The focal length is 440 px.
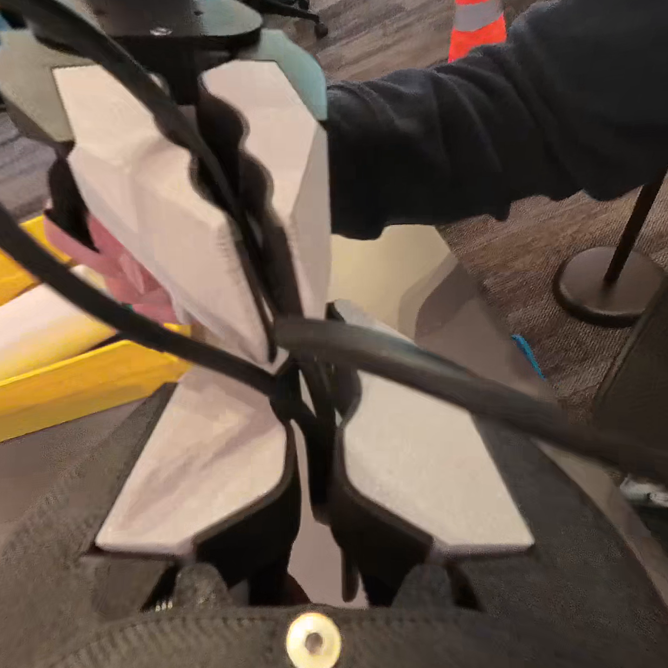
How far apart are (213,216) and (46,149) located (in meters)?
2.968

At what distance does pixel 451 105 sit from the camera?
28.4cm

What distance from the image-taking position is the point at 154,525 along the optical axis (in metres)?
0.064

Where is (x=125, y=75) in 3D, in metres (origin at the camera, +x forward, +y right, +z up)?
(0.088, -0.043, 0.053)

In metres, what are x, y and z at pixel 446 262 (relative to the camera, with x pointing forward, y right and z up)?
(0.429, 0.107, 0.069)

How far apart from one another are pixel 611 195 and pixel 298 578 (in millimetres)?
365

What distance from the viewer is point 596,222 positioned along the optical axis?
4.128ft

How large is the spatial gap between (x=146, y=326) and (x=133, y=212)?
0.089 ft

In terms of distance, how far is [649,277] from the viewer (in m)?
1.096

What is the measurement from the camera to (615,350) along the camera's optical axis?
1.049 meters

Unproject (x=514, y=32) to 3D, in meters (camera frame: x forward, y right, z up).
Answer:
(0.302, 0.119, 0.202)

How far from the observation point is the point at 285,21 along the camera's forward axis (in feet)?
8.100

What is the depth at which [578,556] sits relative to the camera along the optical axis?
62 mm

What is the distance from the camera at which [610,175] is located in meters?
0.320

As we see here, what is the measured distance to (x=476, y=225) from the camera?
4.430ft

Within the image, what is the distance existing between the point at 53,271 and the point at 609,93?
0.330 m

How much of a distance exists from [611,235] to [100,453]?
142.5cm

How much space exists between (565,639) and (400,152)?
0.266 meters
